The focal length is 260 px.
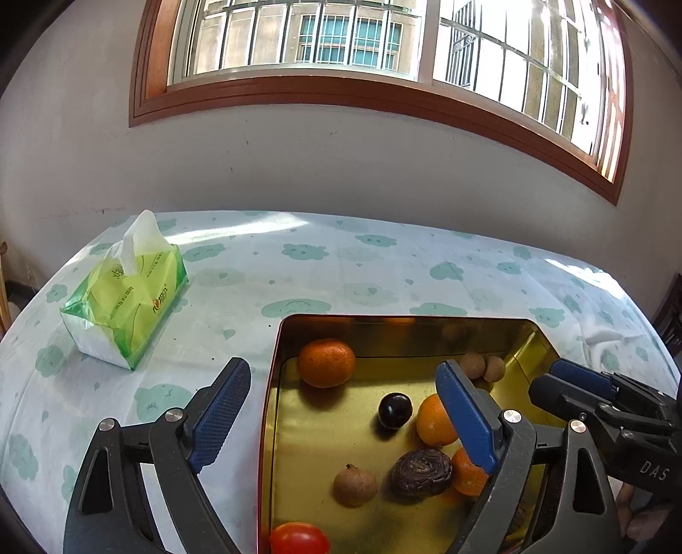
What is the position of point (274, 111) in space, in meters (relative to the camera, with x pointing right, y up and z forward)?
(-0.146, 0.382, 0.460)

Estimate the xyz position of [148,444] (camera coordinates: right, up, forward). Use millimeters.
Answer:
(-60, -48, 54)

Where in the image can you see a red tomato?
(299, 539)

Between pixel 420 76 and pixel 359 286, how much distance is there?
57.7 centimetres

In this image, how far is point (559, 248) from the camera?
611 mm

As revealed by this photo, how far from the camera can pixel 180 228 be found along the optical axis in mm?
388

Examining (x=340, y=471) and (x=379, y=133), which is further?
(x=379, y=133)

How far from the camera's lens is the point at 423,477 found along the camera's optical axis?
11.7 centimetres

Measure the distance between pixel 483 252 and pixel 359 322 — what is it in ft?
1.215

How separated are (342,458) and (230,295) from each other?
0.202 metres

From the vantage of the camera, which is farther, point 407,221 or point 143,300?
point 407,221

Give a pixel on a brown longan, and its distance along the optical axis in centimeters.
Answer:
(355, 486), 11.5 centimeters

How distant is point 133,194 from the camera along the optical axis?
540mm

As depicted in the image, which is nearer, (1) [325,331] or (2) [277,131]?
(1) [325,331]

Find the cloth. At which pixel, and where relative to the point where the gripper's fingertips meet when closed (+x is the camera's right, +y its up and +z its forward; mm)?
(384, 264), offset (58, 68, 227)

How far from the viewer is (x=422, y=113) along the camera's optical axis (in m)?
0.449

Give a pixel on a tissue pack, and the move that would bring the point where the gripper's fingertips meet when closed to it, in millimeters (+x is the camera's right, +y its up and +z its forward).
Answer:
(128, 298), offset (-184, 26, 40)

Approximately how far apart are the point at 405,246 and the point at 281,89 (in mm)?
420

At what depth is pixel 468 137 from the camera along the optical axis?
478 mm

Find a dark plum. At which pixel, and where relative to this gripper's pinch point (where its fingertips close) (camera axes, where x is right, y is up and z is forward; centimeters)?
(395, 409), offset (3.6, -4.6, 2.9)

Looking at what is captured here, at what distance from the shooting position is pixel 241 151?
0.508 meters

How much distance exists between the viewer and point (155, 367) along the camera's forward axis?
17.7cm
